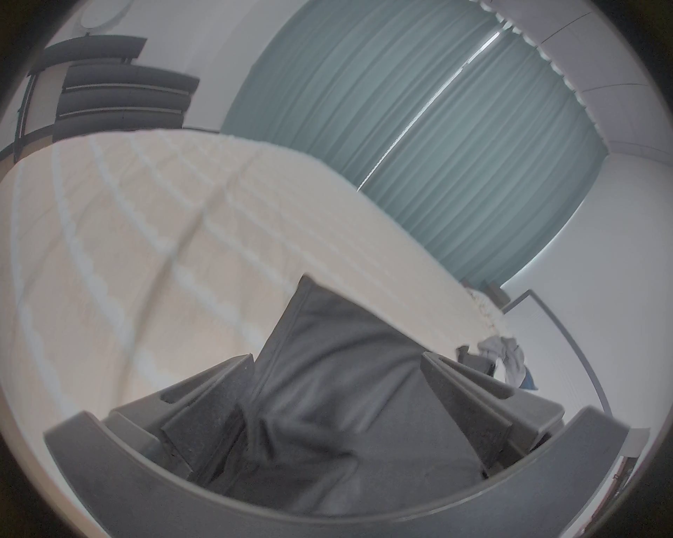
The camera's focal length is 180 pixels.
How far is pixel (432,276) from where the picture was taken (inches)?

about 29.9 in

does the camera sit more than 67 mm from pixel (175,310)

yes

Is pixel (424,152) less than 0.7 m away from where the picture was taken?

no

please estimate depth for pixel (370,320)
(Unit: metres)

about 0.254 m

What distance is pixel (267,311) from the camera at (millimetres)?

about 173 mm

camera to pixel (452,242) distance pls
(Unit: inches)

about 56.8 in

